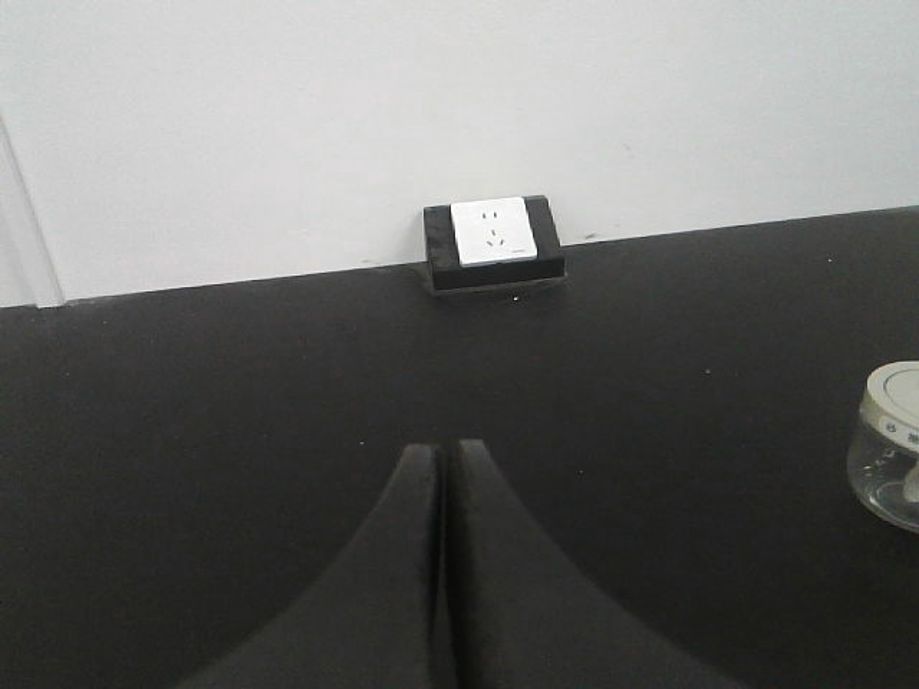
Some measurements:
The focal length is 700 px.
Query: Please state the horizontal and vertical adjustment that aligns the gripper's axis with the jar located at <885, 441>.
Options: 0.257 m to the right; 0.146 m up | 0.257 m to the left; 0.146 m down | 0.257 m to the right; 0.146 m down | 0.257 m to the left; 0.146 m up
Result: 0.257 m to the right; 0.146 m down
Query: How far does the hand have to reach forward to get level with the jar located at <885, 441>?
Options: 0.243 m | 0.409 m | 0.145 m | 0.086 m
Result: 0.243 m
